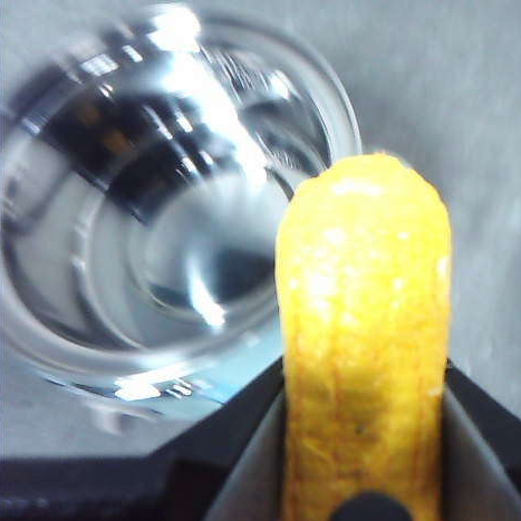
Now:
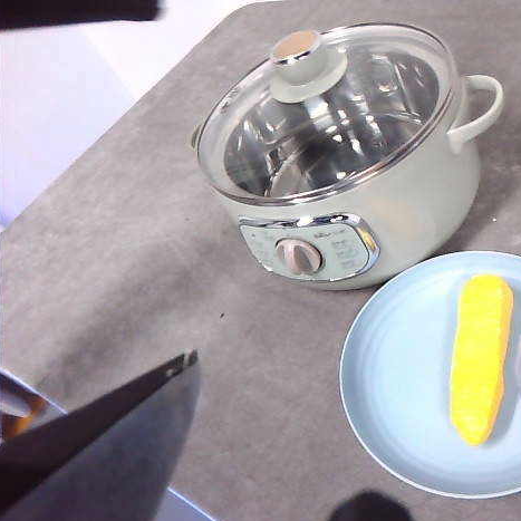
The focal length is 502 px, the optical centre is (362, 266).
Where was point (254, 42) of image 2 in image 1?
out of view
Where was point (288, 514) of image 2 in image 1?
out of view
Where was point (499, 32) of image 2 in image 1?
out of view
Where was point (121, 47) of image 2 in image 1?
out of view
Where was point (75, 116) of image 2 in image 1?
out of view
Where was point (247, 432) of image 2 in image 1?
out of view
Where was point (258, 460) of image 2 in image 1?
out of view
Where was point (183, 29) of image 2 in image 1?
out of view
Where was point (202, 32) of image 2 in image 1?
out of view
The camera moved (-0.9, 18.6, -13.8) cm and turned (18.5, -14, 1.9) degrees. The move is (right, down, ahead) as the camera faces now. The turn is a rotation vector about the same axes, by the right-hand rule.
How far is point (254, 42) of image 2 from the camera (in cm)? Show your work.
Same point in image 1: out of view, so can't triangulate
Estimated depth ≈ 89.2 cm
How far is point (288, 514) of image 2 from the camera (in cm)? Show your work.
Same point in image 1: out of view, so can't triangulate
Estimated depth ≈ 37.2 cm
